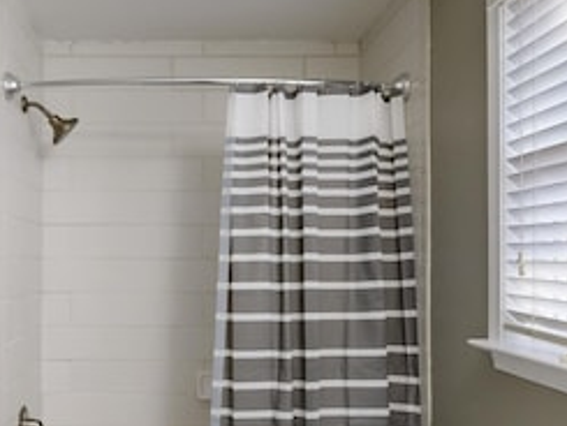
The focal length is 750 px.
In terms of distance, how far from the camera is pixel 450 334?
7.74ft

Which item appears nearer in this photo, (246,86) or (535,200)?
(535,200)

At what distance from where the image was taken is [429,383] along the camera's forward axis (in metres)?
2.52

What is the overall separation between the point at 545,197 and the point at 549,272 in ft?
0.55

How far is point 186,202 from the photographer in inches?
131

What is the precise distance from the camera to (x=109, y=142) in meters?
3.27

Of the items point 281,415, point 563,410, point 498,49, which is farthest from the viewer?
point 281,415

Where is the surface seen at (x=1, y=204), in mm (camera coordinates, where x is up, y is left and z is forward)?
(28, 953, 2430)

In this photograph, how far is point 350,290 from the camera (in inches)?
99.6

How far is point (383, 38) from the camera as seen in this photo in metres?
3.05

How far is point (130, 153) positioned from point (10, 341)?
3.52ft

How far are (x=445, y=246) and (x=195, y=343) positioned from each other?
1319mm

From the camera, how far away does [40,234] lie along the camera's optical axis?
10.4 ft

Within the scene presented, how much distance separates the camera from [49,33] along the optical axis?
3151mm

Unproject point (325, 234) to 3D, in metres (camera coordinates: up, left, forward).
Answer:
(-0.08, -0.13, 2.55)

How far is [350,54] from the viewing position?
135 inches

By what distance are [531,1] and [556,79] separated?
24 cm

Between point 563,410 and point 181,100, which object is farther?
point 181,100

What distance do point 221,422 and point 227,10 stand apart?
1.54 m

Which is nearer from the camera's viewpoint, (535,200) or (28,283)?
(535,200)

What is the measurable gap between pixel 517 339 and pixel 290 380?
810mm

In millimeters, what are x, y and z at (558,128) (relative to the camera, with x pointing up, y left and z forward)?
(178, -585, 1738)

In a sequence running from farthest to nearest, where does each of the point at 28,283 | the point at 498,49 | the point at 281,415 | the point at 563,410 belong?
the point at 28,283, the point at 281,415, the point at 498,49, the point at 563,410
